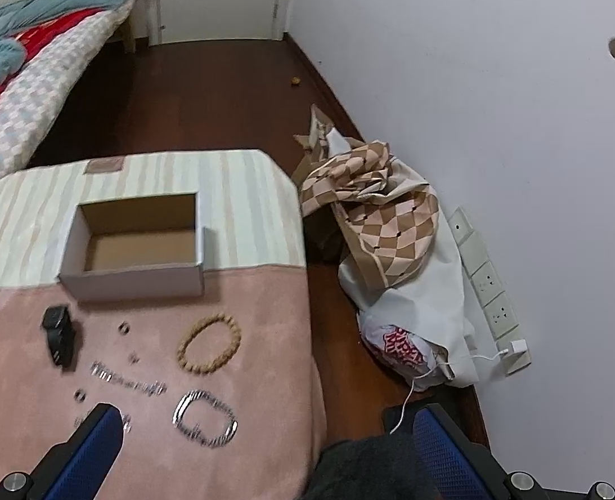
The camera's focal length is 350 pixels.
Looking through the camera, the point at (456, 362) is about 717 millimetres away.
The point at (91, 153) appears at a camera distance of 1206 millimetres.
As for the point at (185, 227) and the point at (372, 461), the farther away is the point at (185, 227).
Measured point to point, the point at (456, 362) and the point at (167, 482) are 656 millimetres apart.
In camera coordinates, the point at (167, 482) has a depth of 286 millimetres.
The point at (296, 340) sits 425 millimetres from the camera.
The depth of the point at (77, 303) is 387 millimetres.
